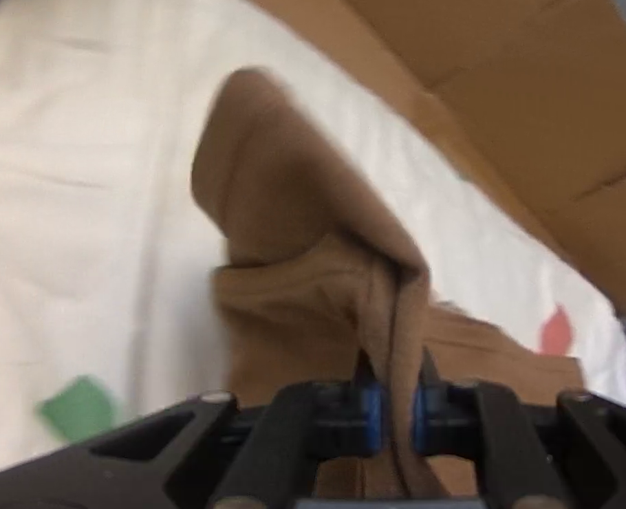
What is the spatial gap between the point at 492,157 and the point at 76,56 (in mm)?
445

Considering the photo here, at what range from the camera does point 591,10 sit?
0.381 meters

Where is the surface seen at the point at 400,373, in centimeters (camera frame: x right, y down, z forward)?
(2.1, 2.9, 12.2)

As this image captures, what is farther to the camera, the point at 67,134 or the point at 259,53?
the point at 259,53

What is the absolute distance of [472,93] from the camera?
0.495m

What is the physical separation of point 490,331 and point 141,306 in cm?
25.9

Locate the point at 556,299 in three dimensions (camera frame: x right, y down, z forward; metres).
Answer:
(0.265, 0.051, 0.514)

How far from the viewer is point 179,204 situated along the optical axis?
0.275m

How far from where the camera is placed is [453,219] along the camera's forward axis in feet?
1.426

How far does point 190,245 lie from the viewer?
10.77 inches

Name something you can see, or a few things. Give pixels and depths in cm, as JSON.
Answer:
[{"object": "white bedsheet", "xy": [16, 168], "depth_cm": 21.5}]

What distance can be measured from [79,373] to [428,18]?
43.3cm

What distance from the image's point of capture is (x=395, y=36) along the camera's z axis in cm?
48.1

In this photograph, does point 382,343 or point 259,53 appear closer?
point 382,343

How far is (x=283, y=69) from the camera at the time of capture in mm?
353

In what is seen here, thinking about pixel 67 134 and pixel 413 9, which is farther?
pixel 413 9

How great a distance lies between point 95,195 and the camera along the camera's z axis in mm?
241

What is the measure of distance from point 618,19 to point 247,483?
0.491 m
